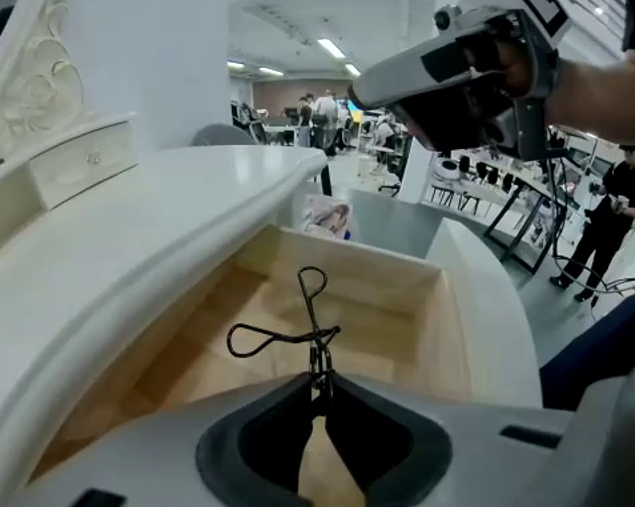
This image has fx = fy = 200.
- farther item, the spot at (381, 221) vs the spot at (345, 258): the spot at (381, 221)
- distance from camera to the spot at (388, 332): 21 cm
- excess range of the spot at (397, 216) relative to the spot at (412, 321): 203 cm
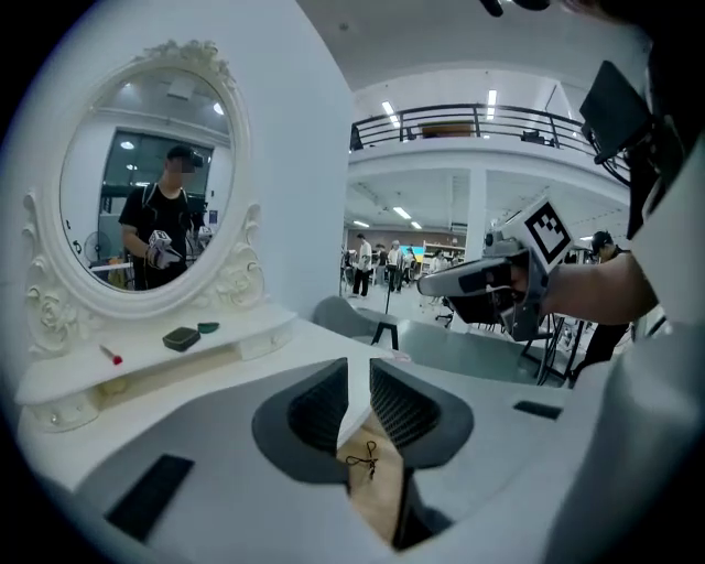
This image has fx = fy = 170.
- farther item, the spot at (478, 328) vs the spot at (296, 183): the spot at (478, 328)
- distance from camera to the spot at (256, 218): 44 cm
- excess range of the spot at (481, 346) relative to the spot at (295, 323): 138 cm
